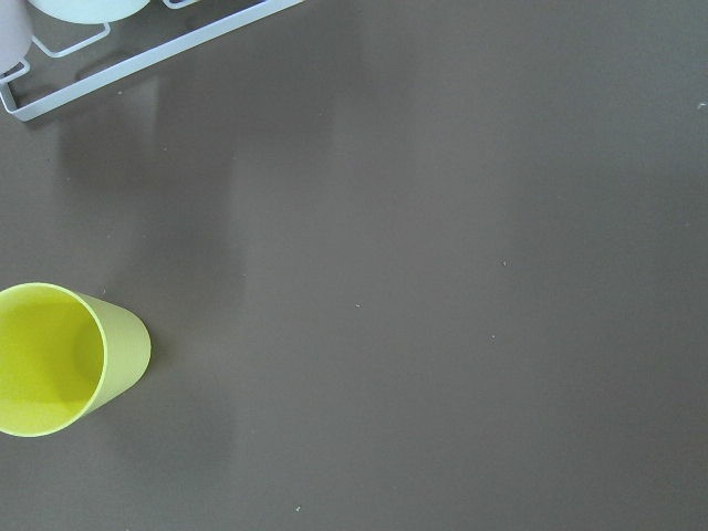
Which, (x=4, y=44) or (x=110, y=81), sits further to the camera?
(x=110, y=81)

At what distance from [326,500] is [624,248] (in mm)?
251

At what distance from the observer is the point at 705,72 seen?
0.350 metres

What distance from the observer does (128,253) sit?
13.29 inches

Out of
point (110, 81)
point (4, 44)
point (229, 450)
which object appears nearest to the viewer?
point (4, 44)

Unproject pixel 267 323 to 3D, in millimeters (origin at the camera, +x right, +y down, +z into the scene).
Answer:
(-57, 36, 333)

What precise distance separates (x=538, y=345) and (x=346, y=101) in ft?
0.673

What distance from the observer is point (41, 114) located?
348 mm

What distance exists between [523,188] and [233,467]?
0.853 ft

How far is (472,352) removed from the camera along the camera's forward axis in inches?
13.02

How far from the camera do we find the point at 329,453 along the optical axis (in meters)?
0.324

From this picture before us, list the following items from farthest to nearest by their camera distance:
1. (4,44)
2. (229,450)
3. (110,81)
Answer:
(110,81) → (229,450) → (4,44)

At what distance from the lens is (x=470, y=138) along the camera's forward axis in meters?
0.346

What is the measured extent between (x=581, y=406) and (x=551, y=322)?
0.183ft

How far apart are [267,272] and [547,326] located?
7.27 inches

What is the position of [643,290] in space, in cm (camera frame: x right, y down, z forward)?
(18.8, 1.4, 33.5)

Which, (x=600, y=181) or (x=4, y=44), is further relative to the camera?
(x=600, y=181)

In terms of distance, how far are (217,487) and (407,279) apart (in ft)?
0.584

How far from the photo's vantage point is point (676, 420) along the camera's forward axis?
0.326 meters

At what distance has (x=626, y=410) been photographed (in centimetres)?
32.7

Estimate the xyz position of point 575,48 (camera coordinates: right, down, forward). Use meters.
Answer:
(0.152, -0.151, 0.352)

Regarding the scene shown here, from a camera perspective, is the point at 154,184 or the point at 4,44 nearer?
the point at 4,44

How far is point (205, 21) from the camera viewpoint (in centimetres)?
35.2
